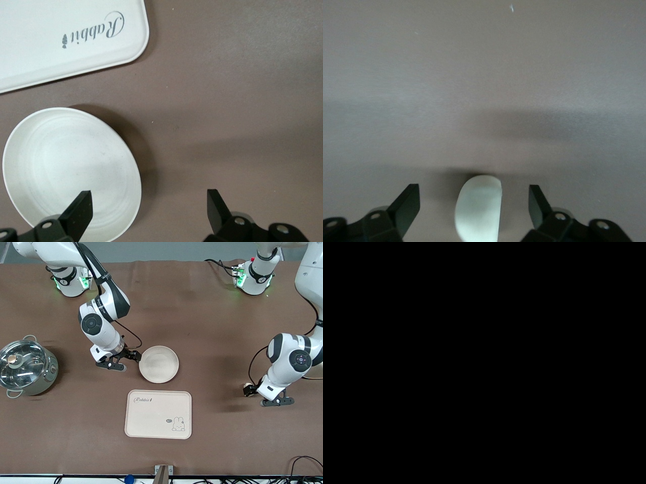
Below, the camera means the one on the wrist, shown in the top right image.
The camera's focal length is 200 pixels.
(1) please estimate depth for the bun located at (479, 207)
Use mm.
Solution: The bun located at (479, 207) has a depth from the camera of 175mm.
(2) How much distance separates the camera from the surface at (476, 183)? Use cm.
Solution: The surface at (476, 183) is at a depth of 19.0cm.
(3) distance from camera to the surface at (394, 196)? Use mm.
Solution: The camera sees the surface at (394, 196) at a depth of 205mm.
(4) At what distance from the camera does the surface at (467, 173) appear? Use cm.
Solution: The distance from the camera to the surface at (467, 173) is 20.4cm.
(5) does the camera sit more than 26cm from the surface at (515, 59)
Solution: Nope
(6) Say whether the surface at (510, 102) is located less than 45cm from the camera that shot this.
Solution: Yep
